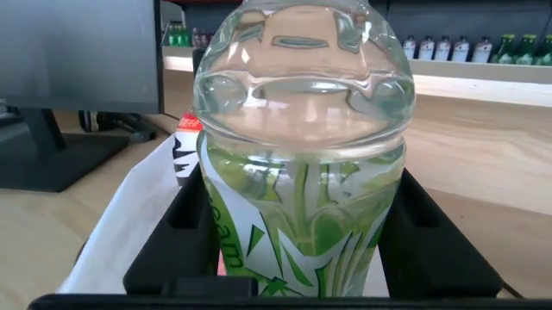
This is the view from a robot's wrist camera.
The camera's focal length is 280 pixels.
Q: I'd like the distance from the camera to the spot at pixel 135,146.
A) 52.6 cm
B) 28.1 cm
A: A)
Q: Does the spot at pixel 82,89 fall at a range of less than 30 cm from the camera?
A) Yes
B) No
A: B)
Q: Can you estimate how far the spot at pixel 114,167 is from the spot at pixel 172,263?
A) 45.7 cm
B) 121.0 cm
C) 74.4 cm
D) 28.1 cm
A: A)
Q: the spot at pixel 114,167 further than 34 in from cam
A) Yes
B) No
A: B)
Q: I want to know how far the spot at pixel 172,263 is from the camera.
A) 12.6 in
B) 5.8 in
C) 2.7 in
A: C)
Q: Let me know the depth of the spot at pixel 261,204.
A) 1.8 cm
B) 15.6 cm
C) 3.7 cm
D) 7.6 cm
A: D)
